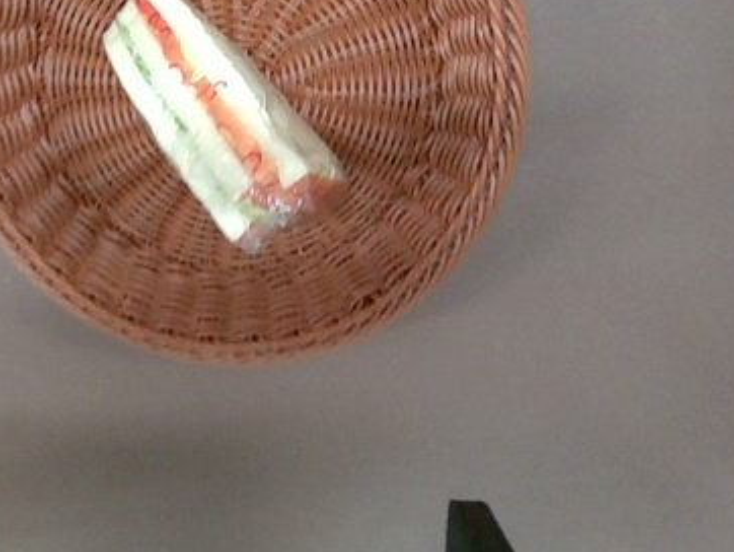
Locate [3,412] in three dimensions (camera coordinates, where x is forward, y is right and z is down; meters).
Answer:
(0.496, -0.240, 0.090)

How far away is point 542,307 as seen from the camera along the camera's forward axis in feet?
1.616

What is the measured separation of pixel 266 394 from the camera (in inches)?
19.81

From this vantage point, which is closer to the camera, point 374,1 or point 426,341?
point 374,1

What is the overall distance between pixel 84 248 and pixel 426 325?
210 millimetres

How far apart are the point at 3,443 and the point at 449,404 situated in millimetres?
296

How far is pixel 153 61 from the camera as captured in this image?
362 millimetres

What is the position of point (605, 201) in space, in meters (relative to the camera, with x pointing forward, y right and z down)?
(0.471, 0.136, -0.043)

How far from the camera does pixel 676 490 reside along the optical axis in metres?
0.547

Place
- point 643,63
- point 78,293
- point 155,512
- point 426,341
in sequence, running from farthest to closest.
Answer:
point 155,512 > point 426,341 > point 643,63 > point 78,293

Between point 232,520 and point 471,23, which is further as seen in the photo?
point 232,520

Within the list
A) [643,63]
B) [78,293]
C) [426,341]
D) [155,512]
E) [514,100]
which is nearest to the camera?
[514,100]

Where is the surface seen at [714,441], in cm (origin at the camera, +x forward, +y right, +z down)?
(53.5, 22.2, 10.6)

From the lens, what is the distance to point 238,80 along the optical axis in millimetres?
343

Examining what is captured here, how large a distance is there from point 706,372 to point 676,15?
22.0 cm

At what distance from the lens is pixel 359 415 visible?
512 millimetres

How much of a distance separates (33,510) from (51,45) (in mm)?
316

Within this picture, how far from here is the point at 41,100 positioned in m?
0.415

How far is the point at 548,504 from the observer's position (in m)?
0.546

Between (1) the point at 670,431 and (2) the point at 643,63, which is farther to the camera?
(1) the point at 670,431

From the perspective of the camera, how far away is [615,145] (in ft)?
1.507

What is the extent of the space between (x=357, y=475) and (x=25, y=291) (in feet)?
0.808

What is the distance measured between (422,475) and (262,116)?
11.53 inches
